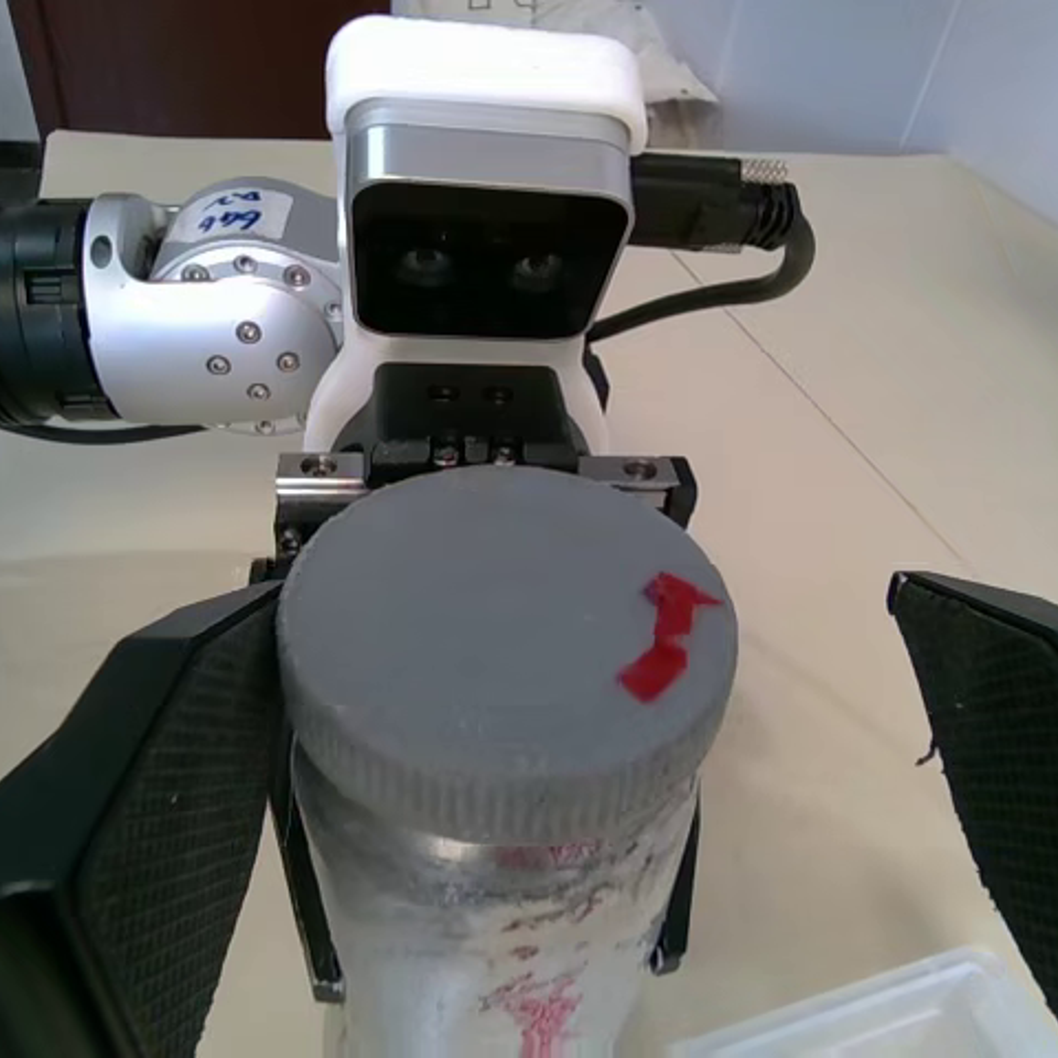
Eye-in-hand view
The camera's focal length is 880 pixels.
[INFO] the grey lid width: 4.1 cm
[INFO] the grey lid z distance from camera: 8.3 cm
